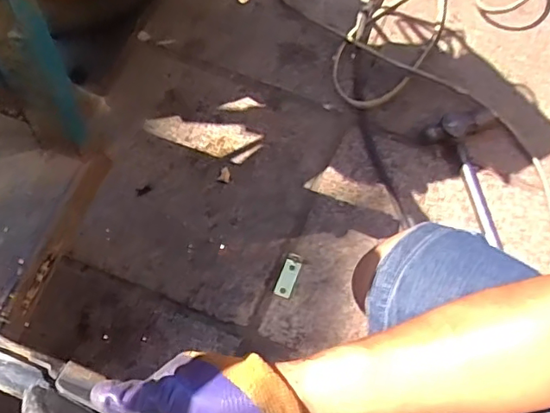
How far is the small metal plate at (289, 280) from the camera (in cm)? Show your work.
Opposite edges: (296, 256), (280, 297)
Physical size ≈ 6.9 cm
Size in pixels = √((296 − 280)² + (297 − 256)²) = 44 px
Focal length ≈ 540 px
Distance = focal length × physical size / size in pixels = 540 × 6.9 / 44 = 84.7 cm
